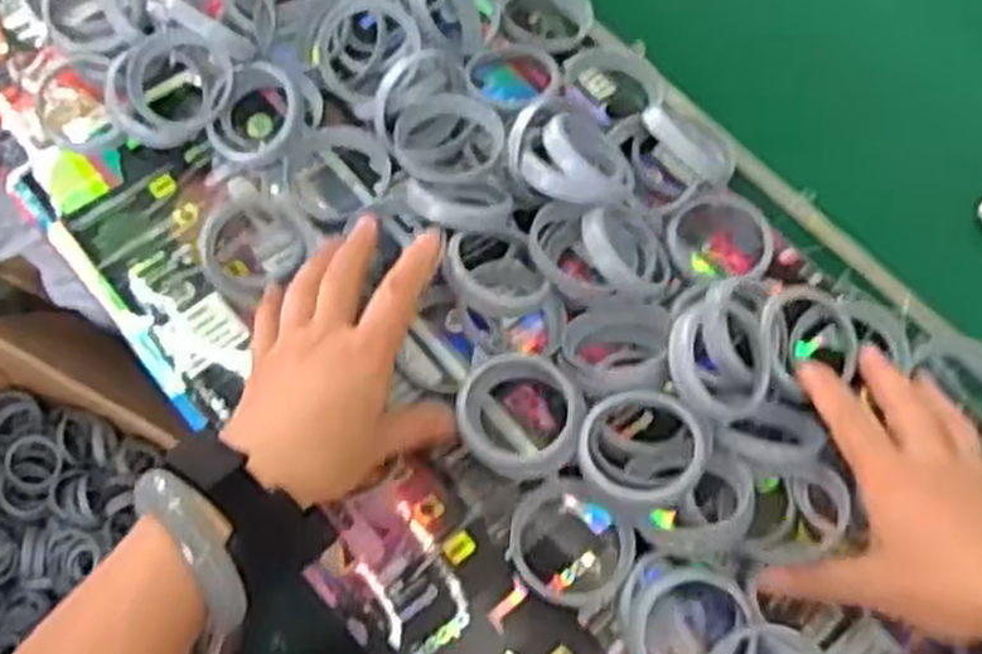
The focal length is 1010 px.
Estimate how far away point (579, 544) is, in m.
0.483
